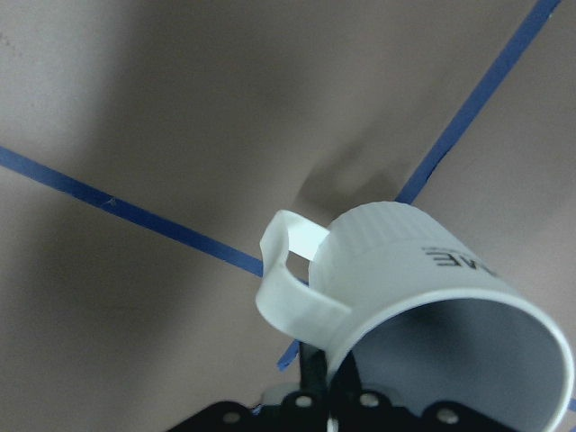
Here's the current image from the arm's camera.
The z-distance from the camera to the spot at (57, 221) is 22.3 cm.
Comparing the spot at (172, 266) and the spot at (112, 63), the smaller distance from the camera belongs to the spot at (112, 63).
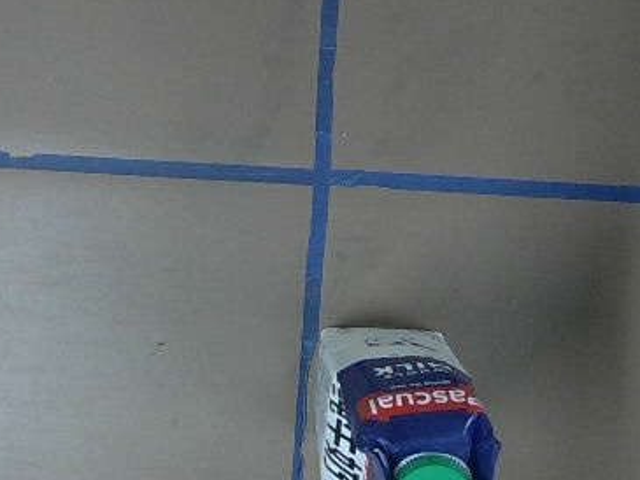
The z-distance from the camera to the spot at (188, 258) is 49.8 cm.
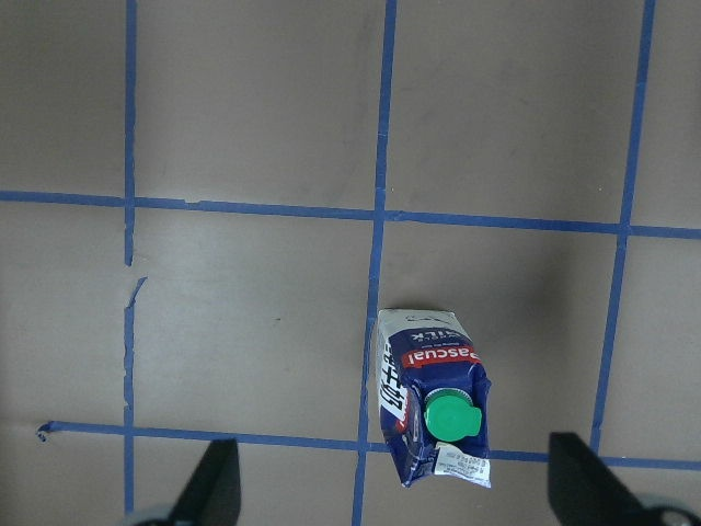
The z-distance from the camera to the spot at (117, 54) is 47.9 cm.
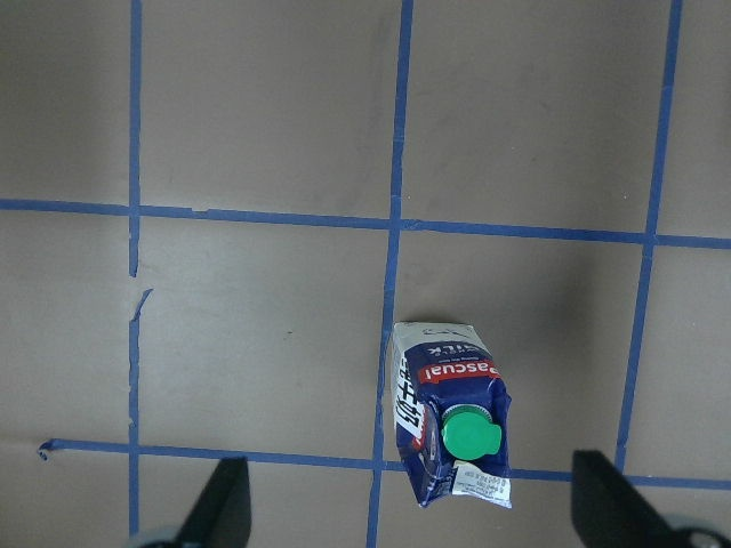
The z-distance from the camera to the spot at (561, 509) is 53.0 cm.
